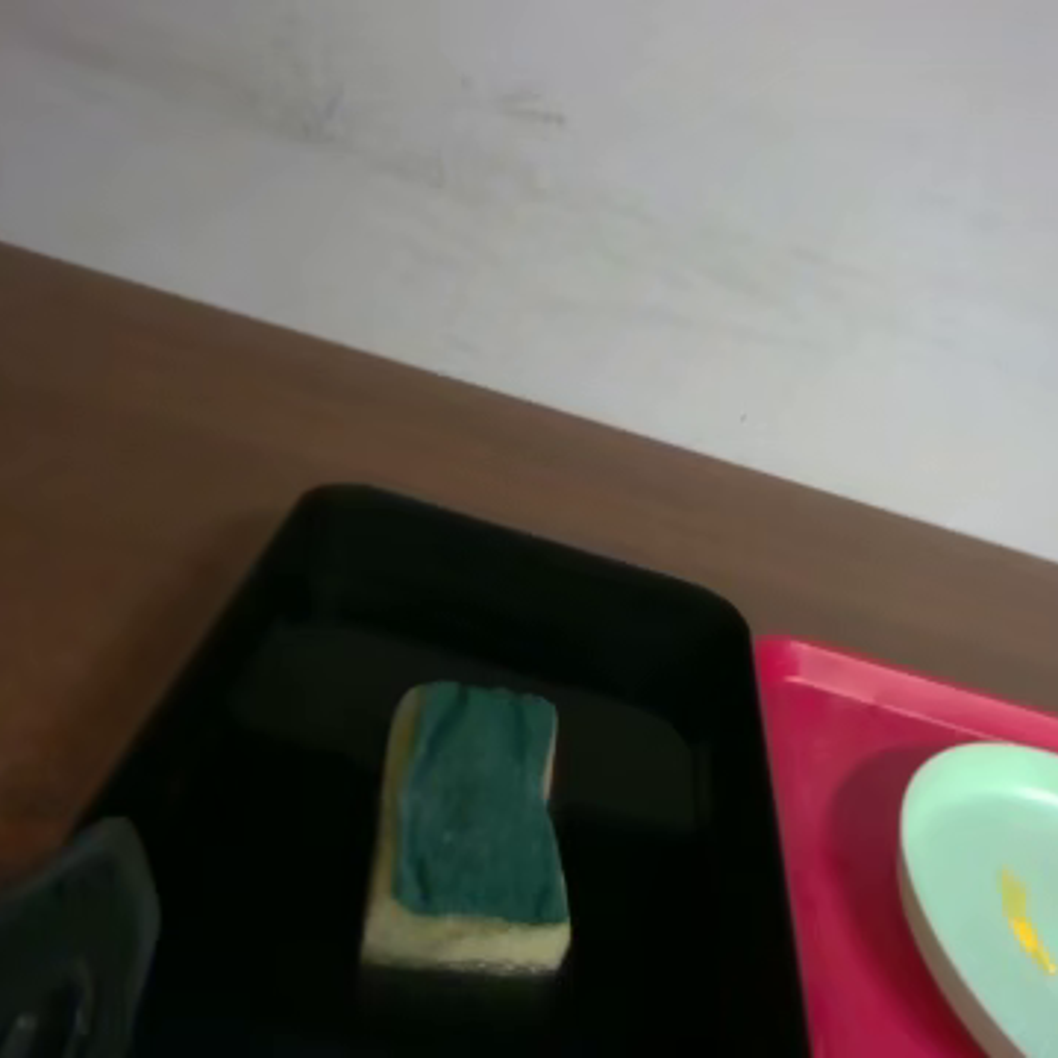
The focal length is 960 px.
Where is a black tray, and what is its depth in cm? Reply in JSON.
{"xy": [401, 598], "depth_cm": 38.8}
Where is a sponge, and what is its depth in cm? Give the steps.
Pixel: (465, 900)
Edge pixels: (379, 821), (555, 837)
Span in the image = √((555 − 379)² + (837 − 821)²) = 177 px
Physical span ≈ 5.1 cm
Distance = focal length × physical span ÷ span in the image = 960 × 5.1 ÷ 177 = 27.7 cm
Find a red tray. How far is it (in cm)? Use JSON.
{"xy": [865, 718], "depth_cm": 43.6}
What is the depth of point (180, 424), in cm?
45.9
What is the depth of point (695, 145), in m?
0.55
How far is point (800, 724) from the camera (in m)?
0.42
